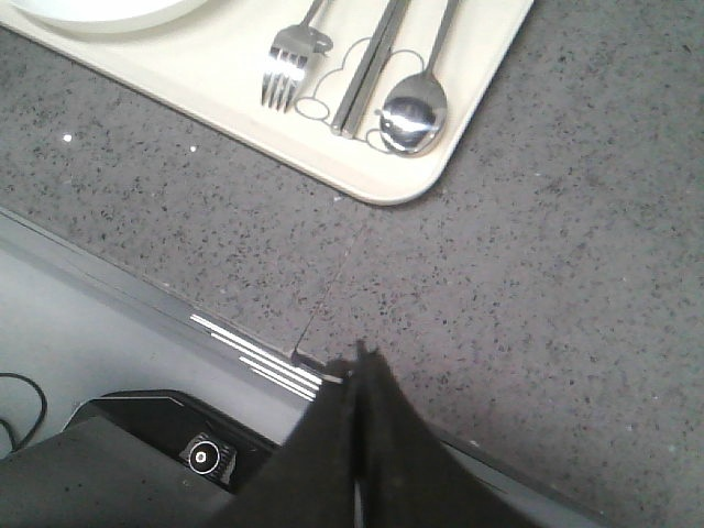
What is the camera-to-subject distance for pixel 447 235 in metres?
0.29

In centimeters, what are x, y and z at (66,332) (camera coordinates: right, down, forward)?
(-62.4, 18.0, 120.9)

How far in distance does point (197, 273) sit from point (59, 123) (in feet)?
0.41

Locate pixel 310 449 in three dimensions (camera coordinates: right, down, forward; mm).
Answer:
(-5, 29, 79)

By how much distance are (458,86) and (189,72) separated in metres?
0.16

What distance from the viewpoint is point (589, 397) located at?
0.26 metres

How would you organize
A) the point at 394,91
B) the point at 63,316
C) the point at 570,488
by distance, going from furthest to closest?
the point at 63,316 → the point at 394,91 → the point at 570,488

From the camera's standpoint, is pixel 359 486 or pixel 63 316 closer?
pixel 359 486

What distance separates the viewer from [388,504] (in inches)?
2.58

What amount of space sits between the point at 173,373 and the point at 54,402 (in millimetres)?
255

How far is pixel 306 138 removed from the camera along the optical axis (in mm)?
311

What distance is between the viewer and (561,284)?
0.922ft

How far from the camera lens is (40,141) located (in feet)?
1.02

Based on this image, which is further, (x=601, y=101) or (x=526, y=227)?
(x=601, y=101)

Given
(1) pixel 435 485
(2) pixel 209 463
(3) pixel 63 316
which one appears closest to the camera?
(1) pixel 435 485

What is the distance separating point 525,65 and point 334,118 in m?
0.12

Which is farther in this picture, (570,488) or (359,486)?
(570,488)

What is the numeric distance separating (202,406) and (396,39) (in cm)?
97.6

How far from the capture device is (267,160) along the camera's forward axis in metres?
0.31

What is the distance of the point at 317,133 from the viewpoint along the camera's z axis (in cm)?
31.2

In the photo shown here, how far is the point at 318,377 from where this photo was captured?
28.1 centimetres

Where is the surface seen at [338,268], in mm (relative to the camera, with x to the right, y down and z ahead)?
(-5, 9, 285)

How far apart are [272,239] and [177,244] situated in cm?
5.0
